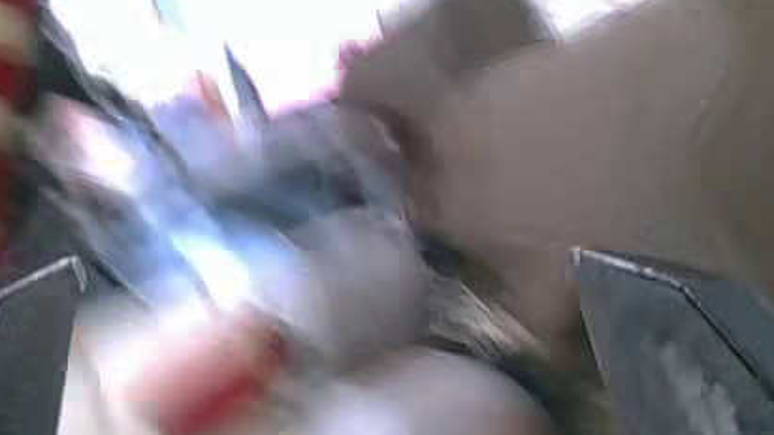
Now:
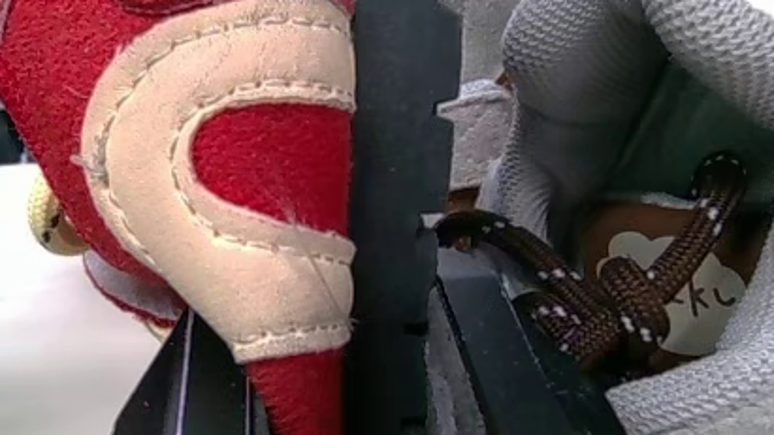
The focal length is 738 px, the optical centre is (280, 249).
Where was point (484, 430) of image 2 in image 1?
on the gripper
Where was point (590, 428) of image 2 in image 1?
on the gripper
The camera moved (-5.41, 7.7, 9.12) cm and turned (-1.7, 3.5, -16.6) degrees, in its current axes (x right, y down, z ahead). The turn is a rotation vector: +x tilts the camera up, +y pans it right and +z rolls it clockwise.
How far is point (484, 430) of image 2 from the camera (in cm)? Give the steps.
Match in image 1: it moves with the camera, so can't triangulate
Estimated depth ~ 6.5 cm
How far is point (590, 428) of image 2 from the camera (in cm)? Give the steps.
Match in image 1: it moves with the camera, so can't triangulate
Estimated depth ~ 6.5 cm
